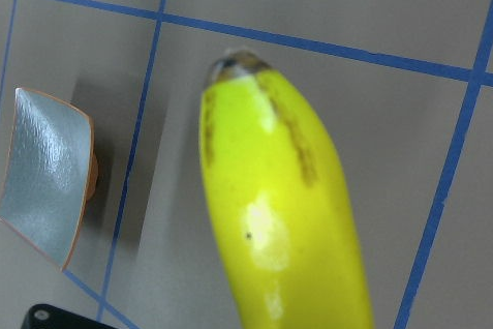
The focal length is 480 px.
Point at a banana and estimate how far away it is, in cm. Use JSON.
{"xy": [289, 243], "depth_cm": 12.2}
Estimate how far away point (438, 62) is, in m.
0.40
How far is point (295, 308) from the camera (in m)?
0.12
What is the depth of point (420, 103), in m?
0.41
